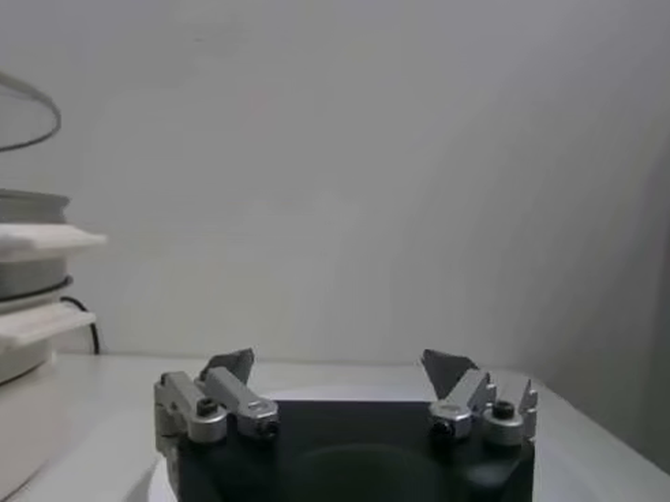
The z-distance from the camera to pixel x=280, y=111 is 62.7 centimetres.
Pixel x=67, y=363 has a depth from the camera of 60.5 centimetres.
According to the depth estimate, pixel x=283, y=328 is 65.4 centimetres from the camera.
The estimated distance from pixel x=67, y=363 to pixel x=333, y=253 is 40.3 centimetres.
